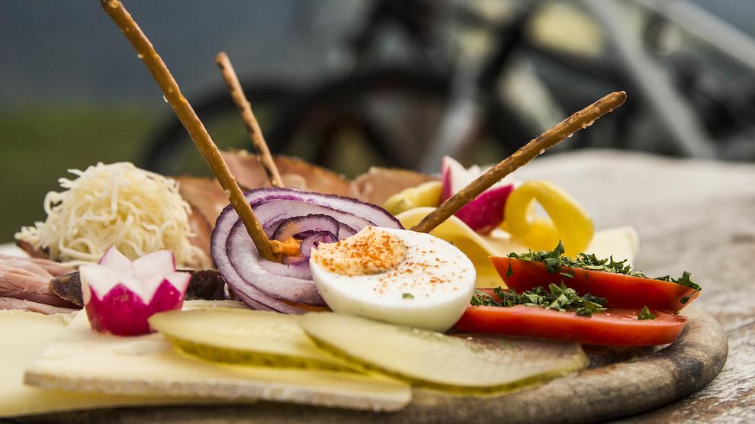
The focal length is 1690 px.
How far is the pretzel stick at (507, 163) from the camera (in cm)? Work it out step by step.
Edges: (414, 230), (623, 91)
Physical size ≈ 9.0 cm
Apparent size = √((623 - 414)² + (230 - 91)²) = 251 px
Distance from the camera = focal length · physical size / apparent size = 1690 · 9.0 / 251 = 60.6 cm
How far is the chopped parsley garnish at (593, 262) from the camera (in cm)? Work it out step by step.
Edges: (510, 253), (690, 275)
Physical size ≈ 6.4 cm
Apparent size = √((690 - 510)² + (275 - 253)²) = 181 px
Distance from the camera = focal length · physical size / apparent size = 1690 · 6.4 / 181 = 59.8 cm
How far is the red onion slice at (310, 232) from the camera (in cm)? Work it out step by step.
Edges: (212, 227), (400, 227)
Physical size ≈ 6.7 cm
Apparent size = 400 - 212 = 188 px
Distance from the camera = focal length · physical size / apparent size = 1690 · 6.7 / 188 = 60.2 cm
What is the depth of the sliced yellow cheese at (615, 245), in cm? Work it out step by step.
Edges: (586, 249), (638, 249)
Physical size ≈ 2.2 cm
Apparent size = 638 - 586 = 52 px
Distance from the camera = focal length · physical size / apparent size = 1690 · 2.2 / 52 = 71.5 cm
